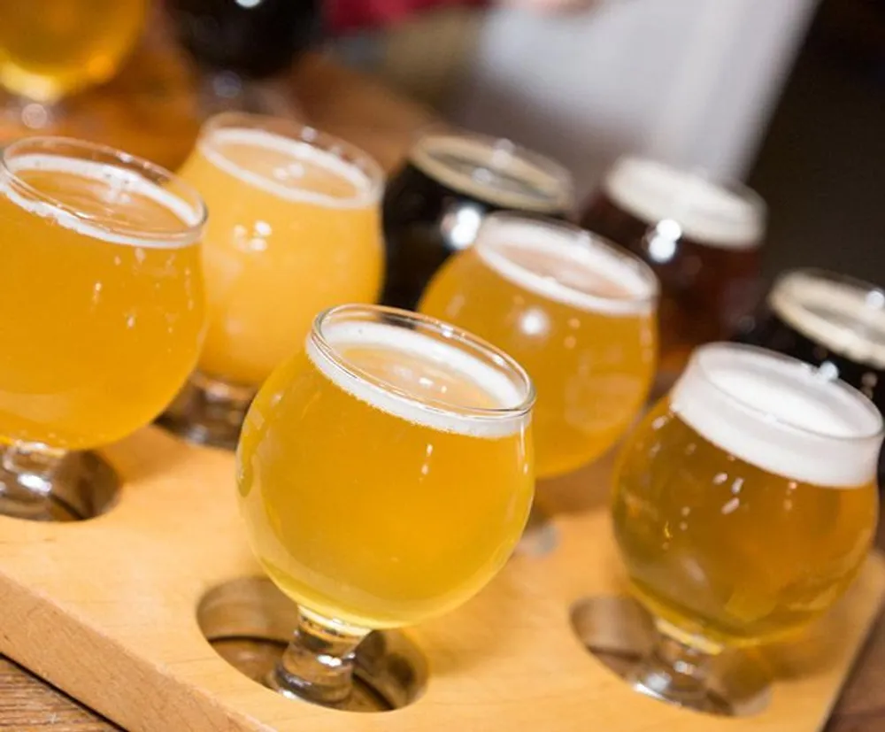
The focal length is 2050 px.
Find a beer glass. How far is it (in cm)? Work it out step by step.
Position in the image: (386, 479)
Edge pixels: (308, 698), (435, 323)
Apparent size = sqrt((435 - 308)^2 + (698 - 323)^2) = 396 px
Actual size: about 8.5 cm
Depth = focal length * actual size / apparent size = 2050 * 8.5 / 396 = 44.0 cm
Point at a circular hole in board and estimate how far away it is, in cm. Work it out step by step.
Position in the image: (274, 621)
Edge pixels: (198, 605), (425, 687)
Apparent size = sqrt((425 - 198)^2 + (687 - 605)^2) = 241 px
Actual size: about 5.8 cm
Depth = focal length * actual size / apparent size = 2050 * 5.8 / 241 = 49.3 cm
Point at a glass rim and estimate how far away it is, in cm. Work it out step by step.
Position in the image: (450, 339)
Edge pixels: (313, 319), (534, 399)
Apparent size = sqrt((534 - 313)^2 + (399 - 319)^2) = 235 px
Actual size: about 5.3 cm
Depth = focal length * actual size / apparent size = 2050 * 5.3 / 235 = 46.2 cm
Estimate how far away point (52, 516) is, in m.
0.482
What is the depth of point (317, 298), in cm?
54.5
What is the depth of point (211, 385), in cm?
56.6
